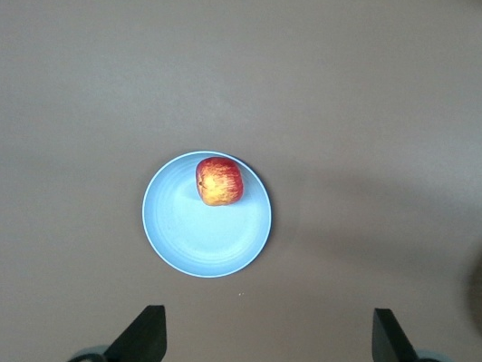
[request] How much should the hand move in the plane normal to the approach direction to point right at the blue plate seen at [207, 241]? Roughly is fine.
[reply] Go 0.13 metres to the left and 0.05 metres down.
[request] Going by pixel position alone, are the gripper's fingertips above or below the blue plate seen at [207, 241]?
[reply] In the picture, the gripper's fingertips are below the blue plate seen at [207, 241].
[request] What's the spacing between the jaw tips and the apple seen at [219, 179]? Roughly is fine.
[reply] About 0.35 metres straight-line.
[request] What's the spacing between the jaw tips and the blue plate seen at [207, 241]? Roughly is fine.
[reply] About 0.42 metres straight-line.
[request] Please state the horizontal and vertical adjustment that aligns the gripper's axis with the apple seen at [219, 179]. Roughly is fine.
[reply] To line the gripper up with the apple seen at [219, 179] in its own frame, it should move 0.09 metres to the left and 0.06 metres up.
